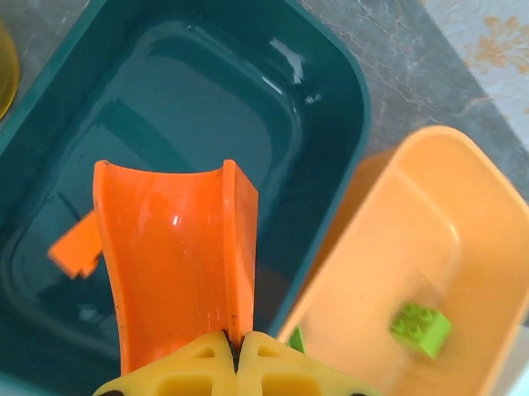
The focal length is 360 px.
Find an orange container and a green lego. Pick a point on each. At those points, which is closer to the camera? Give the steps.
Orange container: pixel (430, 229), depth ≈ 31.5 cm
Green lego: pixel (420, 327), depth ≈ 28.0 cm
Depths: 28.0 < 31.5
Closer: green lego
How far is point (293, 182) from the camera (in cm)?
26.1
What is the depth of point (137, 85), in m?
0.234
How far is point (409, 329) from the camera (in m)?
0.282
